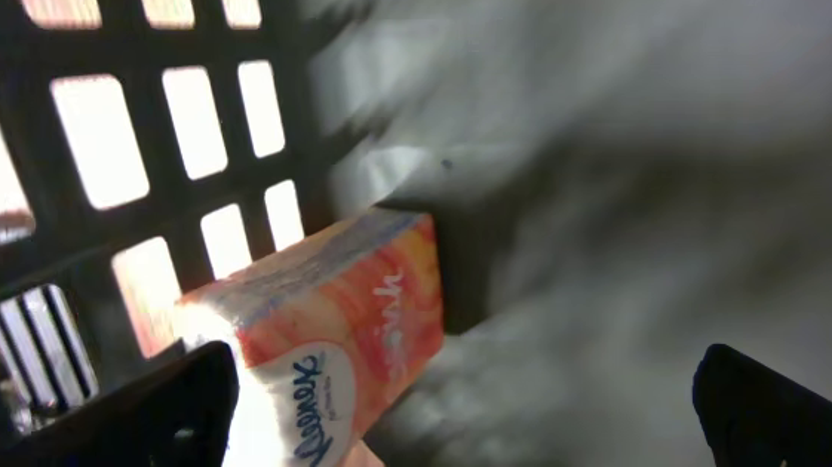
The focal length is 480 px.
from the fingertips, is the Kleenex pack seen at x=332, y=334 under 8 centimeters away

yes

